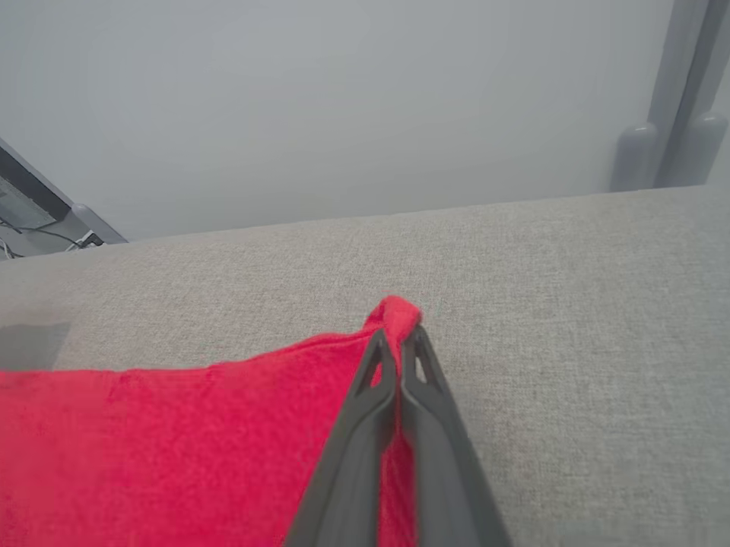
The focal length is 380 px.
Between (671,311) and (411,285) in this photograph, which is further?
(411,285)

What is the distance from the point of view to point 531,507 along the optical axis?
11.6 centimetres

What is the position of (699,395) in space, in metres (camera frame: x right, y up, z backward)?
(0.122, -0.044, -0.122)

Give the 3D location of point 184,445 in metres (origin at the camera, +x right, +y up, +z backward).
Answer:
(-0.085, -0.081, -0.176)

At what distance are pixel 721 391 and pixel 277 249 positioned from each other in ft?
0.849

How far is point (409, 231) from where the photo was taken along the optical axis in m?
0.248

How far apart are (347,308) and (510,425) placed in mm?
108

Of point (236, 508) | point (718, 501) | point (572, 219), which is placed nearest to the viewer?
point (718, 501)

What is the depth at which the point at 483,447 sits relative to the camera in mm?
135

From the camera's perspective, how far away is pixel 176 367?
0.223 metres

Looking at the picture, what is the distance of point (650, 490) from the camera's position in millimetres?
108

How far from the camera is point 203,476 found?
0.163 metres

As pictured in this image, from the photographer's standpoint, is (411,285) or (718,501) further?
(411,285)

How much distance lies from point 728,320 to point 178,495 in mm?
242

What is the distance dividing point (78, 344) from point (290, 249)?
15.5cm

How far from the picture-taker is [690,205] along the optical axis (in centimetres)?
18.7

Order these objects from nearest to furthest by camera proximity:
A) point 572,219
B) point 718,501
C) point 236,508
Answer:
1. point 718,501
2. point 236,508
3. point 572,219

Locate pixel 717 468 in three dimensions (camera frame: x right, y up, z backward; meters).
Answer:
(0.115, -0.063, -0.106)

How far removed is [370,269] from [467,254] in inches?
2.30

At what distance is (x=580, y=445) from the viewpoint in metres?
0.124

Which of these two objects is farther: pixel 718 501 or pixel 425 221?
pixel 425 221

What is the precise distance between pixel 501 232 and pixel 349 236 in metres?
0.103

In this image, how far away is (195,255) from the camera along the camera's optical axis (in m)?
0.313
